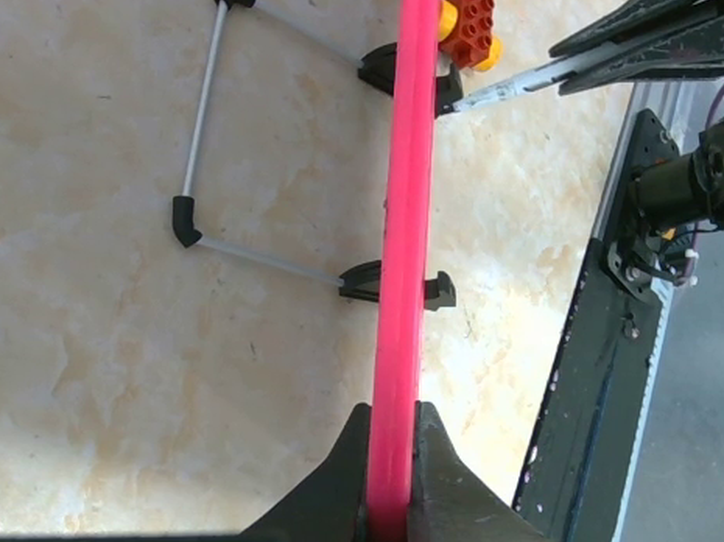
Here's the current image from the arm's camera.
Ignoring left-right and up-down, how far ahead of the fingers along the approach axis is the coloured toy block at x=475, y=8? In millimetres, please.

403

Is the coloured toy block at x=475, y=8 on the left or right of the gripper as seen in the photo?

right

